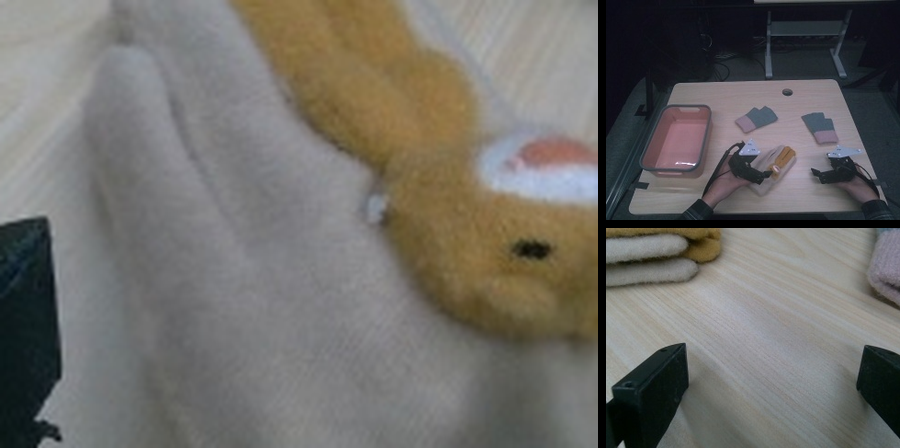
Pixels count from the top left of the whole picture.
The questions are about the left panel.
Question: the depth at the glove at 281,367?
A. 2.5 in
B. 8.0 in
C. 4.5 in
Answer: C.

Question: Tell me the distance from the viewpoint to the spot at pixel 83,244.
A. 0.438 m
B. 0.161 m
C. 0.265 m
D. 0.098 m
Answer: B.

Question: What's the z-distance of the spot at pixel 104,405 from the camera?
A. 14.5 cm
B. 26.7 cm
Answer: A.

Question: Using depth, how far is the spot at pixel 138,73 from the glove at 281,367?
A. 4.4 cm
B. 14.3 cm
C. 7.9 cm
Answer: C.

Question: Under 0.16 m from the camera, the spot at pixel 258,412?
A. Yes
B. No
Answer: A.

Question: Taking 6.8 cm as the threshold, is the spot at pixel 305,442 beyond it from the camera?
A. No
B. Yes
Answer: B.

